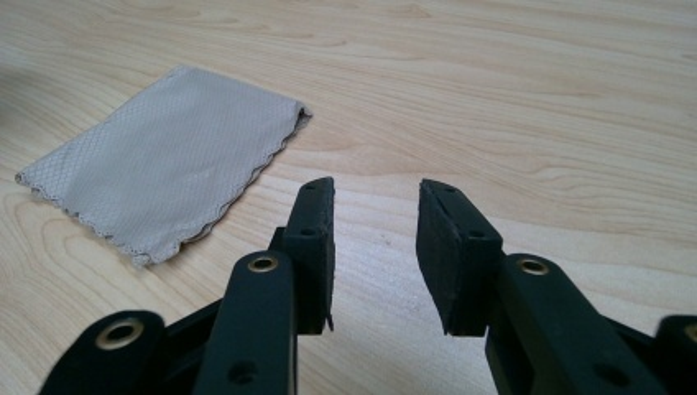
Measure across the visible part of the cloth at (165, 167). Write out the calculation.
True size: about 13.9 cm
Endpoints: (83, 223), (277, 93)
Size in the image = sqrt((277 - 83)^2 + (223 - 93)^2) = 234 px
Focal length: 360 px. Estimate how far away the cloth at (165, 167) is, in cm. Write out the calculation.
Depth = focal length * true size / size in the image = 360 * 13.9 / 234 = 21.4 cm
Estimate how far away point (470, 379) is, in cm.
12.9
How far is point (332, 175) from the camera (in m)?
0.197
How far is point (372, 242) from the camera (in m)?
0.168
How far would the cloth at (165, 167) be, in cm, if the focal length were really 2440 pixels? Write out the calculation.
Depth = focal length * true size / size in the image = 2440 * 13.9 / 234 = 144.9 cm
